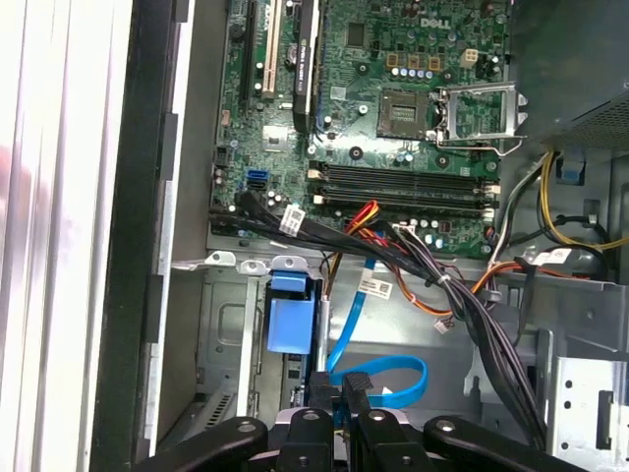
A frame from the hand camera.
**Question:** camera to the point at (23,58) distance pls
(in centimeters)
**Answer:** The point at (23,58) is at a depth of 35.4 cm.

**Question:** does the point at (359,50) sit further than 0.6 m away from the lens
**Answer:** No.

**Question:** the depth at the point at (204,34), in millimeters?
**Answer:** The point at (204,34) is at a depth of 274 mm.

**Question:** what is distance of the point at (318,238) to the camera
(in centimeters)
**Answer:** The point at (318,238) appears at a camera distance of 26.5 cm.

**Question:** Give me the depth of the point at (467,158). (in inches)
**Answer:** The point at (467,158) is at a depth of 13.4 in.

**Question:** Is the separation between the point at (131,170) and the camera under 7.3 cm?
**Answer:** No.

